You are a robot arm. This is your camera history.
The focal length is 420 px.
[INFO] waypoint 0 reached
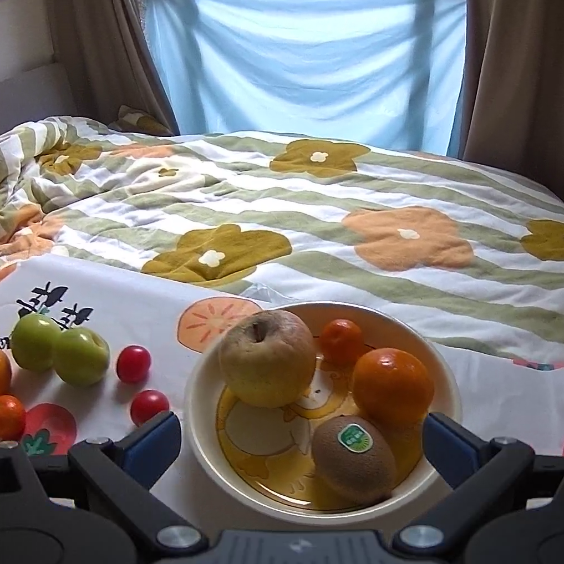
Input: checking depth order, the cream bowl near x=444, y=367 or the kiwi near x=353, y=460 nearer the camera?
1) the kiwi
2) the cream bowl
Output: 1
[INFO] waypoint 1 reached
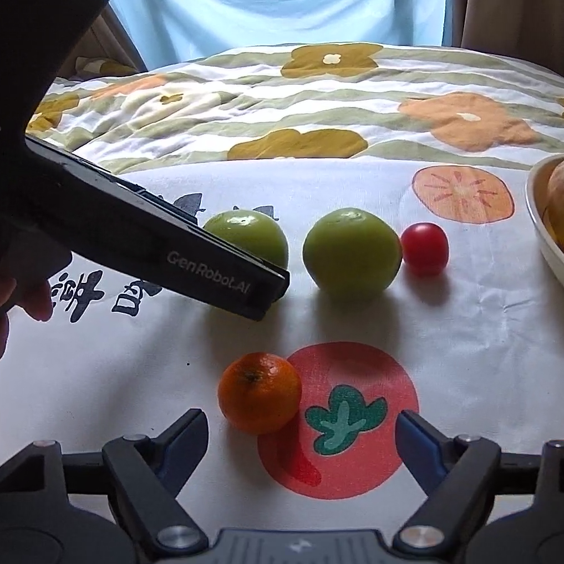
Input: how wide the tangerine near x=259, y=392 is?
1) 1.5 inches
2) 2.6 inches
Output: 1
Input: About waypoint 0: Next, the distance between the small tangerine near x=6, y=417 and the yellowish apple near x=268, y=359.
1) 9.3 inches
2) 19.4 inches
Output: 1
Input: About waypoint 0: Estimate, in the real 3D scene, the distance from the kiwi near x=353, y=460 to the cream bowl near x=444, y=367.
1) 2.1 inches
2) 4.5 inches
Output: 2
